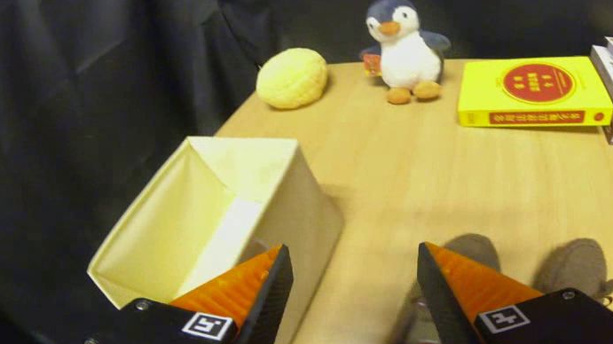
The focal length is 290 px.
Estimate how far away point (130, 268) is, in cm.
25.5
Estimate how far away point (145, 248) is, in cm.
28.6
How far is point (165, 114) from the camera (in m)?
0.892
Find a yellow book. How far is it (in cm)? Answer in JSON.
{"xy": [533, 92], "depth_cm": 40.2}
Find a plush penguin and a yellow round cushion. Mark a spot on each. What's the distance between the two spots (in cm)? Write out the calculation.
Plush penguin: at (404, 50), depth ≈ 51.8 cm
Yellow round cushion: at (292, 78), depth ≈ 59.6 cm
Gap in the image plane ≈ 22.7 cm
Depth gap = 59.6 − 51.8 = 7.8 cm
Distance = √(gap in the image plane² + depth gap²) = √(22.7² + 7.8²) = 24.0 cm
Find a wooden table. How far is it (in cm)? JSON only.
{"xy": [482, 182], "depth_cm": 36.6}
